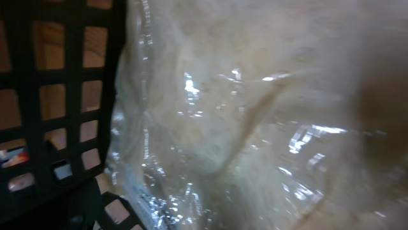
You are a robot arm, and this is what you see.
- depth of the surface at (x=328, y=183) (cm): 8.6
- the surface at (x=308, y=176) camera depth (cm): 9.0
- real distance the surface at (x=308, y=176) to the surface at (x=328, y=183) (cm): 0.8
